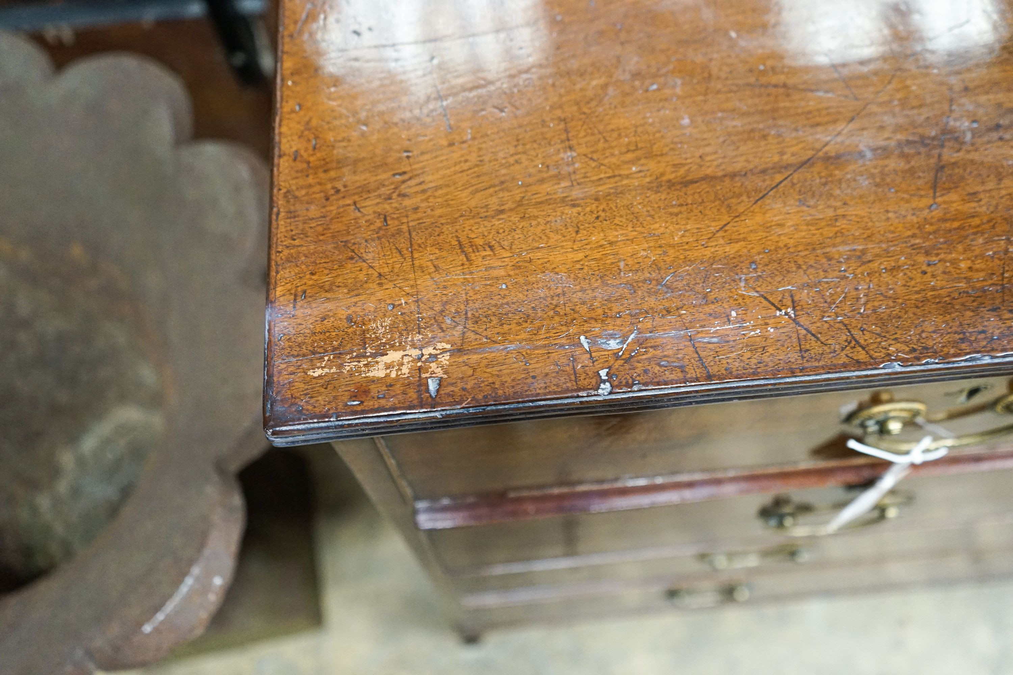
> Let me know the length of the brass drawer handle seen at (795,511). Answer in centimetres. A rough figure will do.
11
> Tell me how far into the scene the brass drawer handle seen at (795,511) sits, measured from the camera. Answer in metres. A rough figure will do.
0.68
